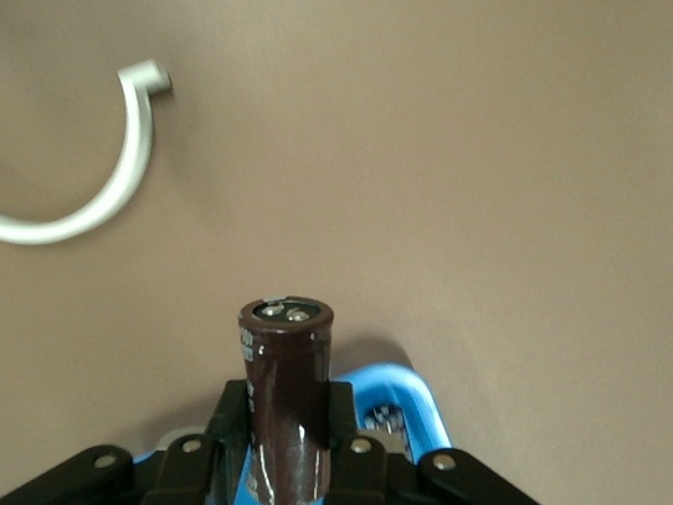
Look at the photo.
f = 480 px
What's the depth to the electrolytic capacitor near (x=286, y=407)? approximately 14 centimeters
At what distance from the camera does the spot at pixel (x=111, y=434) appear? approximately 37 centimeters
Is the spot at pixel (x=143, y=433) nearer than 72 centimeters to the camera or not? yes
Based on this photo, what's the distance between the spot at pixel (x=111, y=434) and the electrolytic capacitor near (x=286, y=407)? approximately 30 centimeters
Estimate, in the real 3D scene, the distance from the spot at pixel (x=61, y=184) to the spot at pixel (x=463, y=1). approximately 31 centimeters
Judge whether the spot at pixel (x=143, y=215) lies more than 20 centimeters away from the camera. yes
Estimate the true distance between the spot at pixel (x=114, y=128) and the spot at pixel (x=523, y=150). approximately 30 centimeters
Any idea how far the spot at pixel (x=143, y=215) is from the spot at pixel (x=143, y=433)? approximately 17 centimeters
